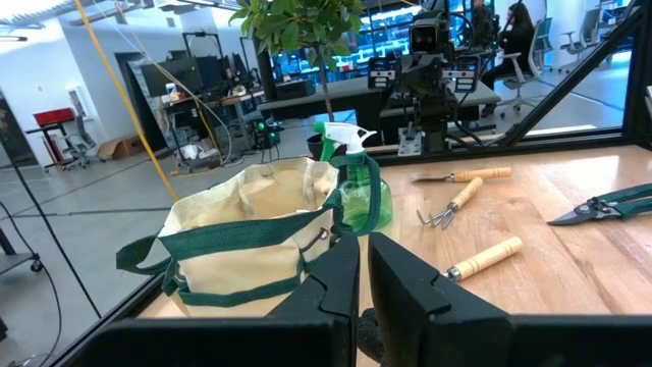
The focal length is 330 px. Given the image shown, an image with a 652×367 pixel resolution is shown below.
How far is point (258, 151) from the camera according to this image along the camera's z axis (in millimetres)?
4842

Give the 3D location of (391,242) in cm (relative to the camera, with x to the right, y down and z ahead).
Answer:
(1.8, 1.6, 9.7)

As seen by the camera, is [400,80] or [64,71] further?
[64,71]

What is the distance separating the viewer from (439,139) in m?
0.718

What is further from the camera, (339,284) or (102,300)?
(102,300)

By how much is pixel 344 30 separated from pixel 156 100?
485.5cm

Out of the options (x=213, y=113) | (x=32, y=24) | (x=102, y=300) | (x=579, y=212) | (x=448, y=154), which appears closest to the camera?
(x=579, y=212)

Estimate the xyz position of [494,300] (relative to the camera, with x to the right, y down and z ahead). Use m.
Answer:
(0.161, 0.110, 0.317)

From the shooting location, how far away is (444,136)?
718 mm

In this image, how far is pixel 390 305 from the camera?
0.266 feet

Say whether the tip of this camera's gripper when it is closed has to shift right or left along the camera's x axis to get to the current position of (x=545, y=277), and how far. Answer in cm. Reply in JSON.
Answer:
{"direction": "right", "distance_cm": 21.1}

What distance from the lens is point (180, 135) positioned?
15.963 feet

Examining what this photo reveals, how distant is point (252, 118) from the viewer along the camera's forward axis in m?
4.898

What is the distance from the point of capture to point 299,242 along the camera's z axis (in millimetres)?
254

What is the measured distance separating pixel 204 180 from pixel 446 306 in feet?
14.055

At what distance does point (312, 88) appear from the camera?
1.140m

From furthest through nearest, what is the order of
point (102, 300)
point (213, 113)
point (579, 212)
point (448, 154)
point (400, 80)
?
point (213, 113) > point (102, 300) > point (448, 154) > point (400, 80) > point (579, 212)

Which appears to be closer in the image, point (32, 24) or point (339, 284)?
point (339, 284)

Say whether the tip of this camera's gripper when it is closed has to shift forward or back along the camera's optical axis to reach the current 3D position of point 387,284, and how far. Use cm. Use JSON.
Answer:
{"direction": "back", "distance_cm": 2.7}

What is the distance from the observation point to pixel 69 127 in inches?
218.39

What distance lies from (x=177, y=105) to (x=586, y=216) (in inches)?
196.07

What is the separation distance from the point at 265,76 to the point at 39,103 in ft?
20.485

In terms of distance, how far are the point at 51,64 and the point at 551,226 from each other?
23.137 feet

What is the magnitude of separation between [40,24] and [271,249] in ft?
23.045

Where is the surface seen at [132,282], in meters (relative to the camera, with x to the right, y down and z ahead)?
(-1.258, 0.617, 2.102)

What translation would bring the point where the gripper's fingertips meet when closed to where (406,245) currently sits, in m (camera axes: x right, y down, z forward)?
(0.093, 0.058, 0.326)

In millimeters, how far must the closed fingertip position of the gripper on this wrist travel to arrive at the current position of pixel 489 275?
301
